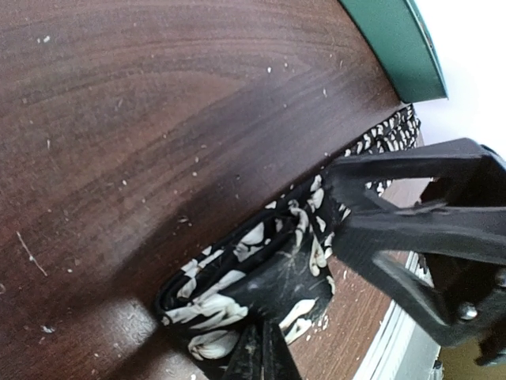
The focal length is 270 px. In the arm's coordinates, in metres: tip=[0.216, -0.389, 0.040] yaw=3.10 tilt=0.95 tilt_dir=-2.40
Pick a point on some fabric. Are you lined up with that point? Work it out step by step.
Fabric: pixel (266, 272)
Spot straight below the gripper: (216, 317)
Error right in the picture: about -0.006 m (as if seen from straight overhead; perspective puts the point's pixel right of the landing spot)
Error up in the picture: about 0.026 m
Picture right, in the arm's axes = (cos(yaw), sin(yaw)) = (cos(3.10), sin(3.10)) = (-0.999, 0.042)
Picture up, in the arm's axes = (-sin(yaw), cos(yaw)) = (-0.042, -0.999)
Move = error right * picture right + error up * picture up = -0.006 * (-0.999, 0.042) + 0.026 * (-0.042, -0.999) = (0.005, -0.026) m
Goal = tip + move = (0.216, -0.389) + (0.005, -0.026) = (0.221, -0.415) m
Length of the move = sqrt(0.005^2 + (-0.026)^2) = 0.026 m
Lined up (within 0.02 m)? 0.026 >= 0.02, so no
